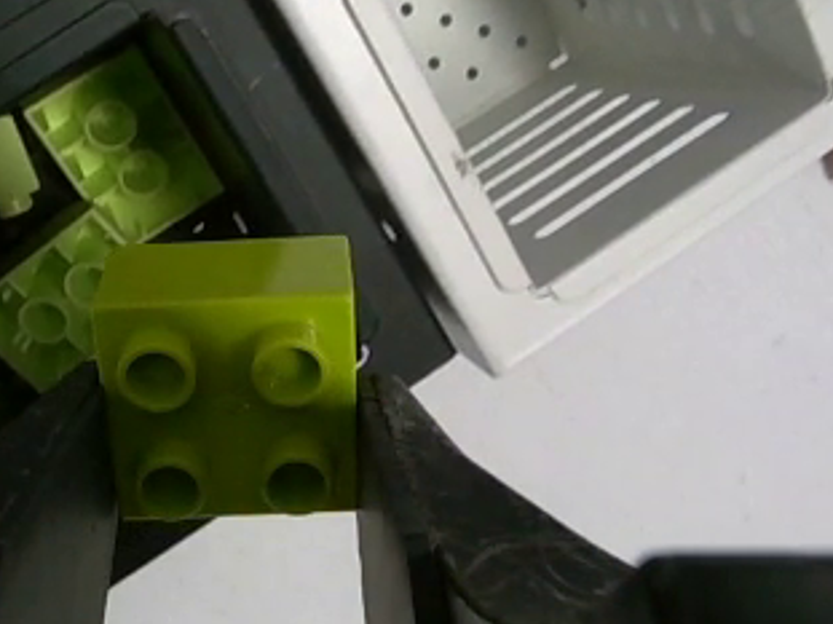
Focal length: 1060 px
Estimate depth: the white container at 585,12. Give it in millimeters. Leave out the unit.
286
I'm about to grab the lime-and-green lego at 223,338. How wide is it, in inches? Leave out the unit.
1.2
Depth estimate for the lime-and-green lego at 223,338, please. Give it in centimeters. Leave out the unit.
12.5
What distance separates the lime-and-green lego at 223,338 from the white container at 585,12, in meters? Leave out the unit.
0.202
